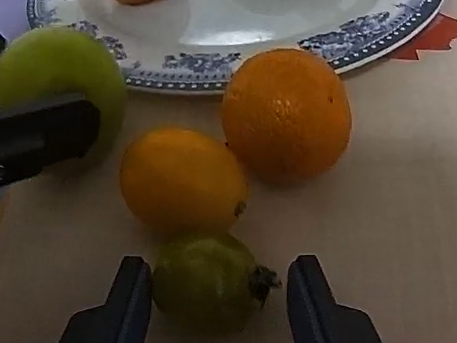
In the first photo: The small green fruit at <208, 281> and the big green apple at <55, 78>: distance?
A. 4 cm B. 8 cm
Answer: B.
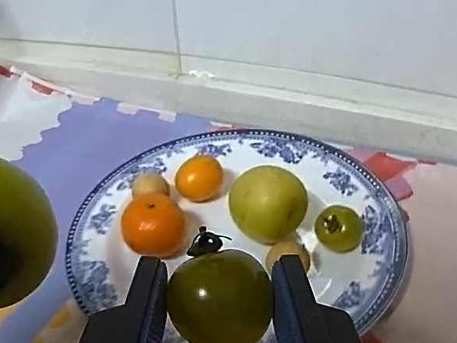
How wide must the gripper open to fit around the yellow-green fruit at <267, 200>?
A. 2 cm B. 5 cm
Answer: B.
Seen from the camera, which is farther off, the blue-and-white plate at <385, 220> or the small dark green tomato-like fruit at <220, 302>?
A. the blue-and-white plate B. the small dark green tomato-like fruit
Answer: A.
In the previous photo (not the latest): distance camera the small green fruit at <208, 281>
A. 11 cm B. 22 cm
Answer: A.
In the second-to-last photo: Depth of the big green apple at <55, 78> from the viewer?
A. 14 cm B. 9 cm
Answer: A.
